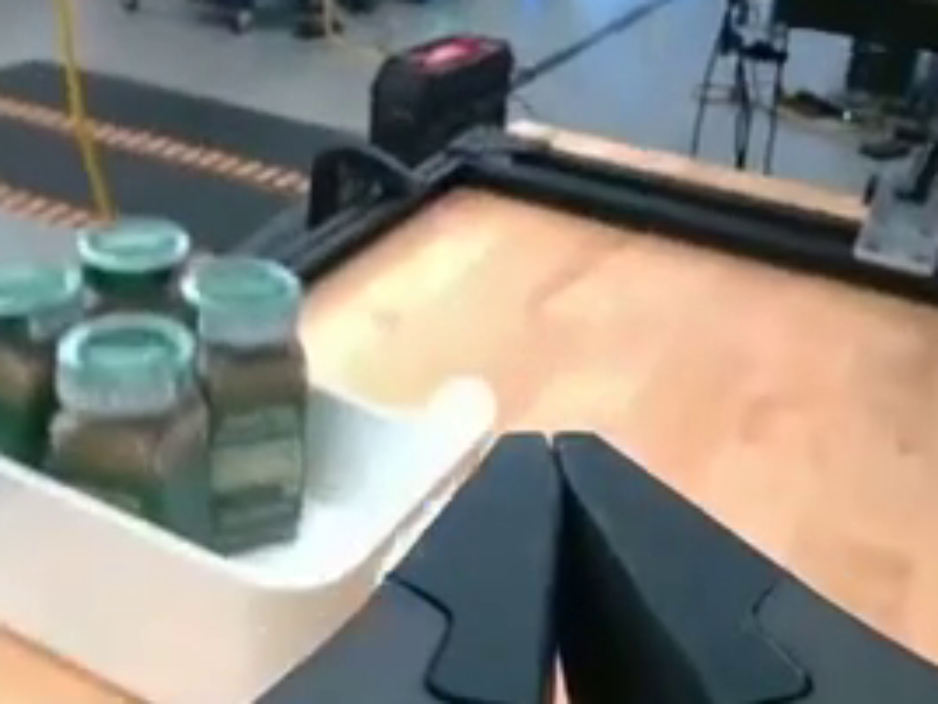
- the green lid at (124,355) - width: 4.2 centimeters
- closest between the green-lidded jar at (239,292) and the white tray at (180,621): The white tray
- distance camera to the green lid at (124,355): 36.2 centimeters
